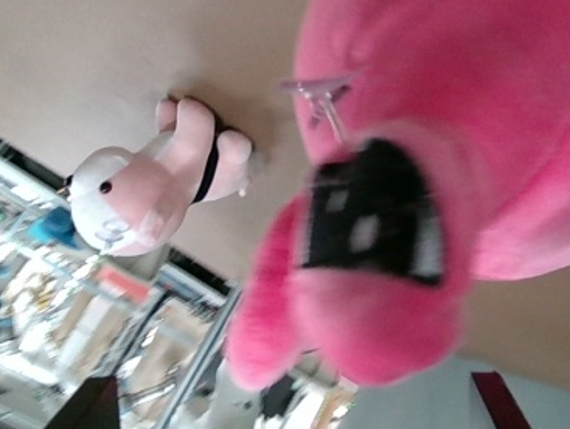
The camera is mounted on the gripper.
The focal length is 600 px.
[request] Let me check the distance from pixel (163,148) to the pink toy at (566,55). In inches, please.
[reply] approximately 20.2 in
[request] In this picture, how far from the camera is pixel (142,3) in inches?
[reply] approximately 19.2 in
